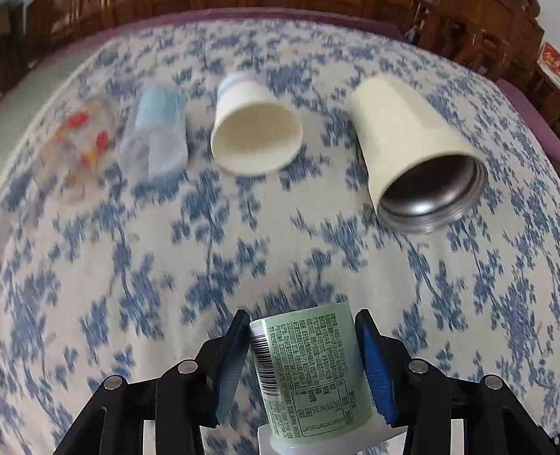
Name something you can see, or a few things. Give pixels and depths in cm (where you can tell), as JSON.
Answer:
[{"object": "blue floral tablecloth", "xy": [227, 259], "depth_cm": 18.3}, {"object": "green-labelled plastic cup", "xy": [311, 373], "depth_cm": 8.6}, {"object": "cream steel cup", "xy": [416, 147], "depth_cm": 14.0}, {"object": "clear bottle", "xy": [156, 134]}, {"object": "white paper cup", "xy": [255, 130], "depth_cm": 19.1}]

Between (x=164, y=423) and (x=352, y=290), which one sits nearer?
(x=164, y=423)

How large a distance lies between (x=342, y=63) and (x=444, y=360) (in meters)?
0.405

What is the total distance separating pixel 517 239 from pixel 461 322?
148mm

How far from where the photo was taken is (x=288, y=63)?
32.9 centimetres

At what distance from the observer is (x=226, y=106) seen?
0.584 ft

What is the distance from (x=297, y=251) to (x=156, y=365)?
0.128 m

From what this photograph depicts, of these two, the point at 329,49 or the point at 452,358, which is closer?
the point at 452,358

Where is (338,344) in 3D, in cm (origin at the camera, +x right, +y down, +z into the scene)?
(2.2, 4.5, 9.2)

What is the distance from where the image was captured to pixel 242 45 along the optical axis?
14.08 inches

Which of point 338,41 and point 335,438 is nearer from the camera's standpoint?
point 335,438

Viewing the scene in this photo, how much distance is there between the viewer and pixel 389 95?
186 millimetres

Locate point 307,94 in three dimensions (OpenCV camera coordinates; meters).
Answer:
(0.030, -0.159, 0.287)

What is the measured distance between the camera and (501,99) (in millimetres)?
411

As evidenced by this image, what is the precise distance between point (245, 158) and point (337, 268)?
0.113m

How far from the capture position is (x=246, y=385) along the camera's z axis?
5.59 inches

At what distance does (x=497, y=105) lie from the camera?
38.3 centimetres

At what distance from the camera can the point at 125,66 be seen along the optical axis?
1.085 feet
